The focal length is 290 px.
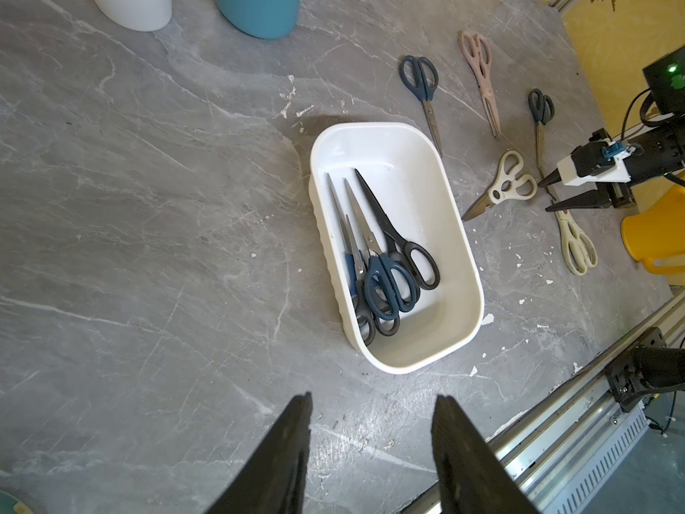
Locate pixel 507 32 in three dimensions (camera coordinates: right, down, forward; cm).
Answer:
(34.8, -44.3, 56.1)

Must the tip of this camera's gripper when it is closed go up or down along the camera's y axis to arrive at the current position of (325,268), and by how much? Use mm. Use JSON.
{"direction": "up", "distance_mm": 36}

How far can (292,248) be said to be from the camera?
1.055 feet

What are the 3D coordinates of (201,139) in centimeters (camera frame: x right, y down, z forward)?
(-14.6, -11.6, 31.4)

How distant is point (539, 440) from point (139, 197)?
54.3 centimetres

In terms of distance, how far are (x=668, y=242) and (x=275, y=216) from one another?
2.319 feet

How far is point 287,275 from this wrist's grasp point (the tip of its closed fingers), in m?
0.229

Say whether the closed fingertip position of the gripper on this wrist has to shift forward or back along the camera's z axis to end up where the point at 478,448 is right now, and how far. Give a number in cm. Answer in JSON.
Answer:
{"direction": "back", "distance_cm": 2.8}

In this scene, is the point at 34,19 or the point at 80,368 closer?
the point at 80,368

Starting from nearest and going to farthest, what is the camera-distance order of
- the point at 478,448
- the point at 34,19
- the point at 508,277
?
the point at 478,448
the point at 34,19
the point at 508,277

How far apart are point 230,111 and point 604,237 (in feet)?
2.255

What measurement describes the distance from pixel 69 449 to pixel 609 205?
0.584 meters

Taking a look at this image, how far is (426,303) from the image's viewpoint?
1.173 ft

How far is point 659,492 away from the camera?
0.426 meters

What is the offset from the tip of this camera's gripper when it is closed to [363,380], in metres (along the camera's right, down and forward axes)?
(0.015, 0.078, 0.220)

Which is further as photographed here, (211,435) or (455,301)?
(455,301)

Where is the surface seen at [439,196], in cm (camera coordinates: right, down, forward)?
(12.0, -6.9, 33.9)

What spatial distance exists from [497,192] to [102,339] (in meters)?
0.507

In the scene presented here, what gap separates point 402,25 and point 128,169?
0.444m

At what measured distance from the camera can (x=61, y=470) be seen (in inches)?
9.23

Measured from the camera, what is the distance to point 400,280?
35.4 cm

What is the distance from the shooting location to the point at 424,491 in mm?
313

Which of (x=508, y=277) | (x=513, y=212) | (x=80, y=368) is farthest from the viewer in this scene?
(x=513, y=212)

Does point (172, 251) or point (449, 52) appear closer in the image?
point (172, 251)

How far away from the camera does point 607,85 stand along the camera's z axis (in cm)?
64.6

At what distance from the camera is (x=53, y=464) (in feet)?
0.767

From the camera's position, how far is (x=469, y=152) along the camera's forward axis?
44.6cm
